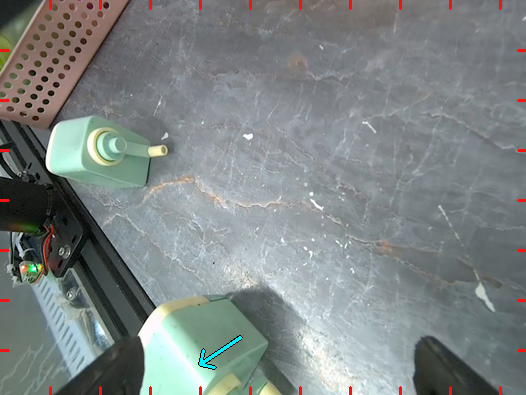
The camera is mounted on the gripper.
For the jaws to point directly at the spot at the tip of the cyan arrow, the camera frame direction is down.
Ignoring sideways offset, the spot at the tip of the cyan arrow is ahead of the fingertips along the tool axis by 0.045 m.
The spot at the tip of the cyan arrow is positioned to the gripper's left.
